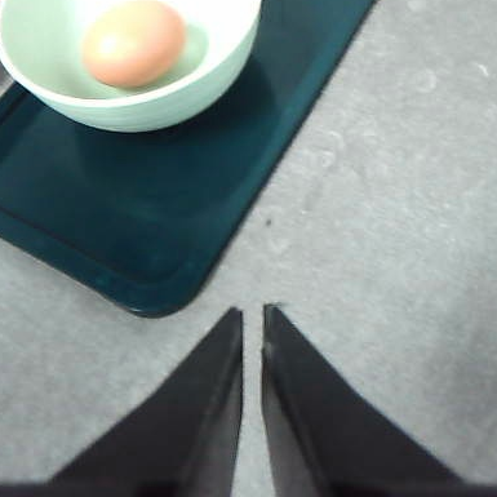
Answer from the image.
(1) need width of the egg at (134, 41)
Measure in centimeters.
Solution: Approx. 5.4 cm.
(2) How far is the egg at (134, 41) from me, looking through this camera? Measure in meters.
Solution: Approx. 0.300 m.
